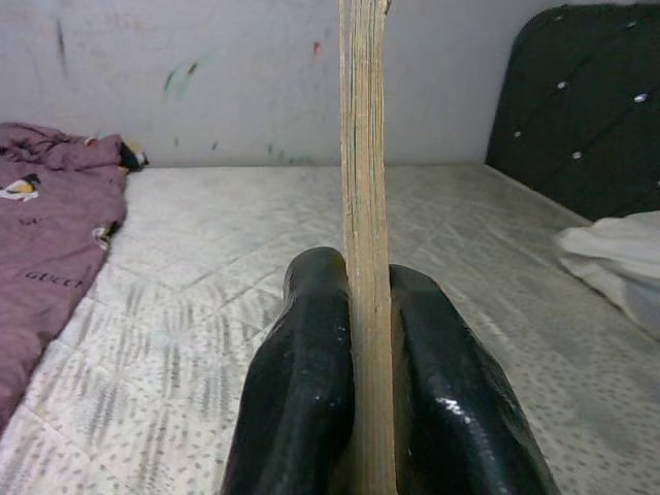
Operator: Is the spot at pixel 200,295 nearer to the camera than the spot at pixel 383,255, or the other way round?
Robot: the spot at pixel 383,255
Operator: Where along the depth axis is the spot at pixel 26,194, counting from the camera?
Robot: ~1014 millimeters
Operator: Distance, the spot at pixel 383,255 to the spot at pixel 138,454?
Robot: ~536 millimeters
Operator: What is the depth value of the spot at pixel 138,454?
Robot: ~494 millimeters
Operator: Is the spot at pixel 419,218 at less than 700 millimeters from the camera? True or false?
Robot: false
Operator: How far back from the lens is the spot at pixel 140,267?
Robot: ~844 millimeters
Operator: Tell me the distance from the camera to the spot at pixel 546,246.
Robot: ~1056 millimeters
